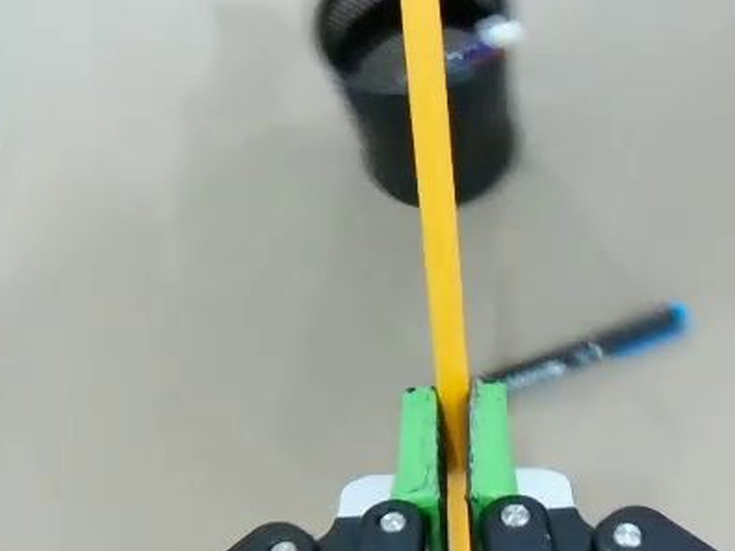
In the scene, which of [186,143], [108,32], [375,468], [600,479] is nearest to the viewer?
[600,479]

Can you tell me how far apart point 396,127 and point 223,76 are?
164 millimetres

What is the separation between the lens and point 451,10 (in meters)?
0.30

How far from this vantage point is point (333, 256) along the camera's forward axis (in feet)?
1.09

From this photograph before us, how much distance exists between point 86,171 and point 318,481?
236mm

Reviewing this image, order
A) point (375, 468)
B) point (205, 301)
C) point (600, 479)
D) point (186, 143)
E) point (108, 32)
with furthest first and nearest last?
point (108, 32) → point (186, 143) → point (205, 301) → point (375, 468) → point (600, 479)

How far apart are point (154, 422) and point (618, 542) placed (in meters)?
0.28

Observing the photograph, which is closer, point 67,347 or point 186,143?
point 67,347

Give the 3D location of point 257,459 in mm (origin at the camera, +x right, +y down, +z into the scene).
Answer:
(-53, 85, 305)

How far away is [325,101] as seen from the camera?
0.37 m

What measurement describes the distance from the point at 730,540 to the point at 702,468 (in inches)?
1.40

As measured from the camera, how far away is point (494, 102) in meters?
0.27

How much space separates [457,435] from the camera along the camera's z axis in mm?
140

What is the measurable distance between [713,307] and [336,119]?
0.714ft

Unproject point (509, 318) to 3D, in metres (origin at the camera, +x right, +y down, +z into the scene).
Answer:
(0.065, 0.020, 0.304)

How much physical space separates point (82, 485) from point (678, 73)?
0.39m

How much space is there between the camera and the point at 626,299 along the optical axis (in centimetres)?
29.5

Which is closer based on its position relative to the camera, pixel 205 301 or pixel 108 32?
pixel 205 301

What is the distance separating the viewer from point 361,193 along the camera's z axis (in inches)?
13.48

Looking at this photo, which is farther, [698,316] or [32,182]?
[32,182]

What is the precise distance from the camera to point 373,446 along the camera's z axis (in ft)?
0.97

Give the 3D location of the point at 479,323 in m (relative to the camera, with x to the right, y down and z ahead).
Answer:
(0.051, 0.022, 0.306)

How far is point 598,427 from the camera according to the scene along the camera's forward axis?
0.911ft
